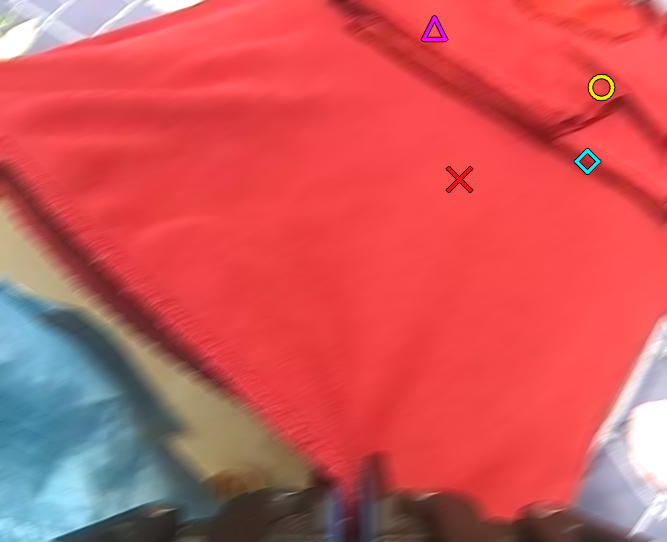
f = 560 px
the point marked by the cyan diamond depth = 13 inches
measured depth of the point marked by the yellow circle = 14 inches
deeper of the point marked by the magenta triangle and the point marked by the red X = the point marked by the magenta triangle
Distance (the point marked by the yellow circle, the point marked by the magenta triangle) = 5 inches
